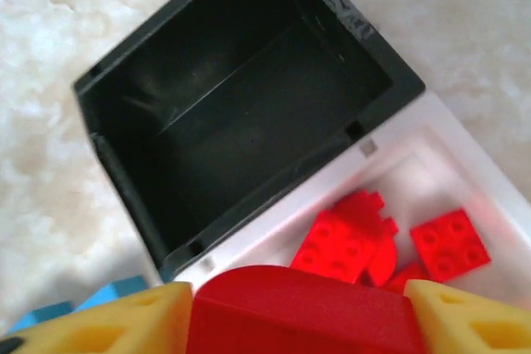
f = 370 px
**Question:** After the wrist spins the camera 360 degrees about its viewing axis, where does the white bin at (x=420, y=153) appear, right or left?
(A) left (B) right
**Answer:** B

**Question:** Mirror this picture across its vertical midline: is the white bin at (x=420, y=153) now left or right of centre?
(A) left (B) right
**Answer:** A

